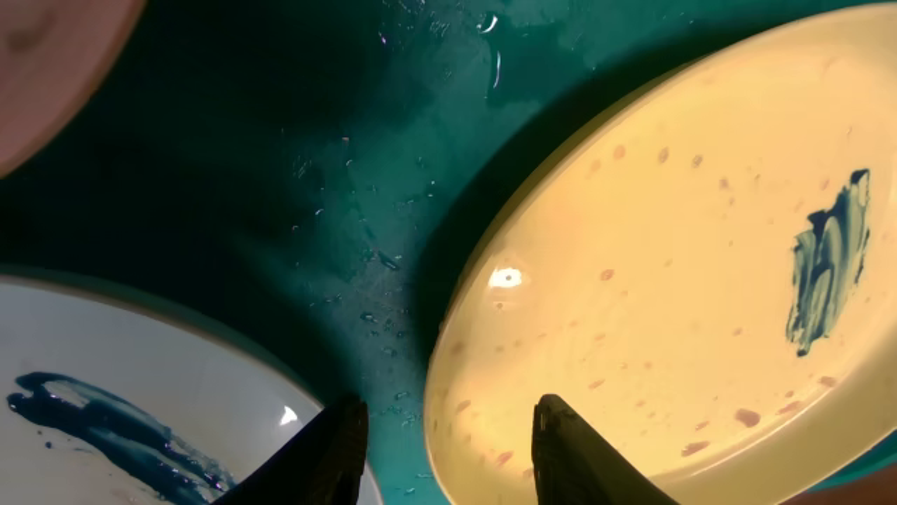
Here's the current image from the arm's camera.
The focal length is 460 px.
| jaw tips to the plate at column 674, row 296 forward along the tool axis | 4.5 cm |
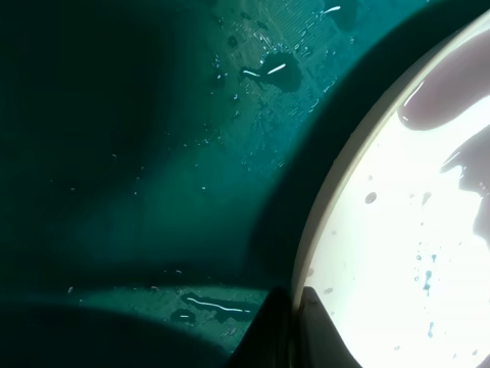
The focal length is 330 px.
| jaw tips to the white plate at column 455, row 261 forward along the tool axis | 2.7 cm |
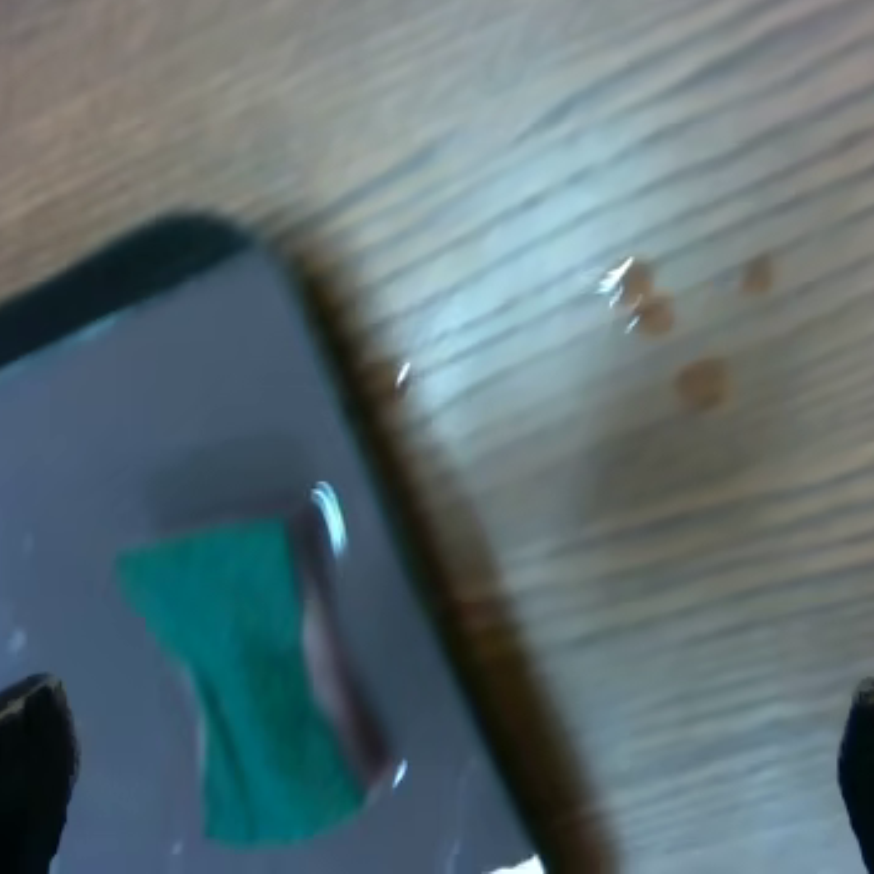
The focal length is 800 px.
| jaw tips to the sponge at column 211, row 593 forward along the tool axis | 11.6 cm |
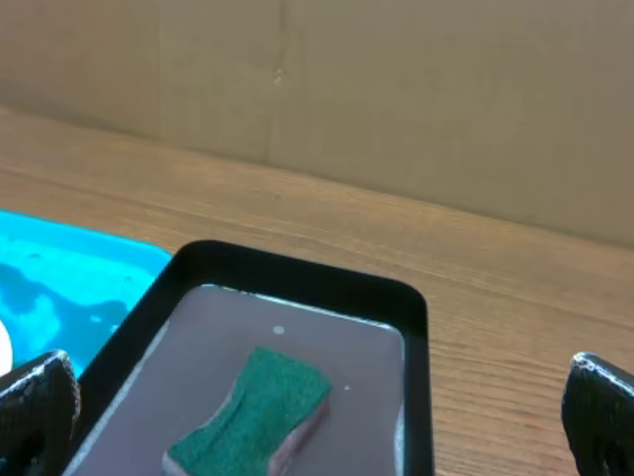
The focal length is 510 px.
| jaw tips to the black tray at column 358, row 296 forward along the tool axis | 25.2 cm |
